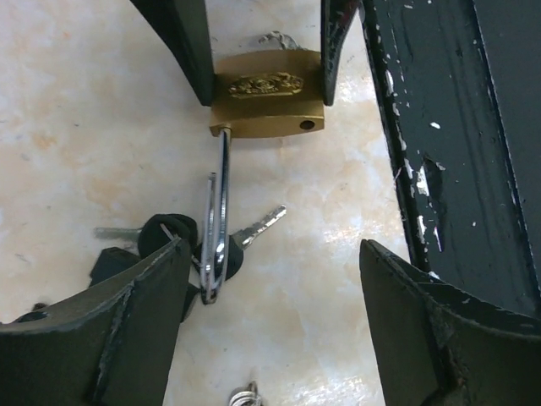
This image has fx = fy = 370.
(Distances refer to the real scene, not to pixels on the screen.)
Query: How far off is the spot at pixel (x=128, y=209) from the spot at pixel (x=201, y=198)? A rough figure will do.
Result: roughly 45 mm
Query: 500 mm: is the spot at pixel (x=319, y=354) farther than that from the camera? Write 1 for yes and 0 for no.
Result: 0
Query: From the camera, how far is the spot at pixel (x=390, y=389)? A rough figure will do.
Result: roughly 109 mm
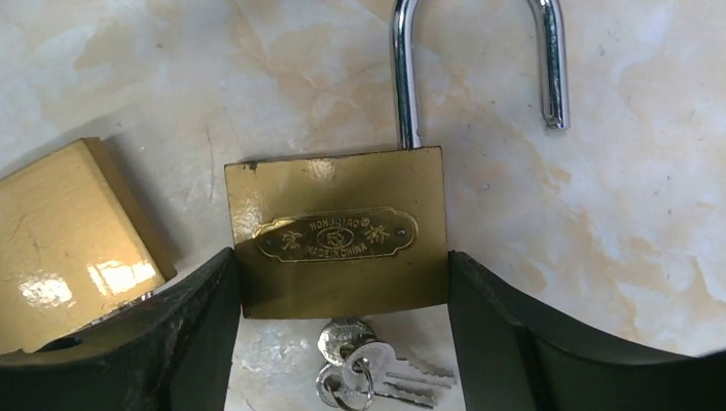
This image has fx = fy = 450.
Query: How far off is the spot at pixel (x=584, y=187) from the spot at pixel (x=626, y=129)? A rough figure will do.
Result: roughly 23 mm
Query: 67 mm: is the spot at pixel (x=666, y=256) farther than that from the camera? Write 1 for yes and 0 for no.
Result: 1
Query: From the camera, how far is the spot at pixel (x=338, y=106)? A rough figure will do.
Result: roughly 143 mm
